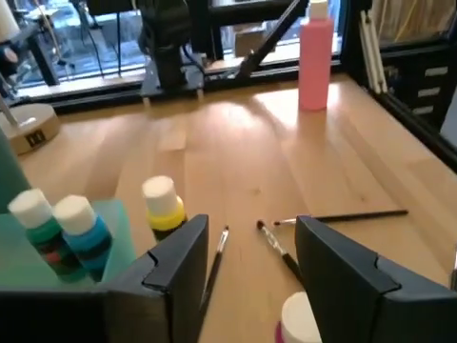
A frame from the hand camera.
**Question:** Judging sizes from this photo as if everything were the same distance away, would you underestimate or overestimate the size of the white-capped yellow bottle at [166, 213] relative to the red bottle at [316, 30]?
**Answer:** overestimate

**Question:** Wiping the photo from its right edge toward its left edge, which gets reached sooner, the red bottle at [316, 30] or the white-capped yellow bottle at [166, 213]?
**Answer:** the red bottle

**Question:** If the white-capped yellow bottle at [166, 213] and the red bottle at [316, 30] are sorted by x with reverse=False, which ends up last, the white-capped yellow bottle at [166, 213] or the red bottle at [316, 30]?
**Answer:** the red bottle

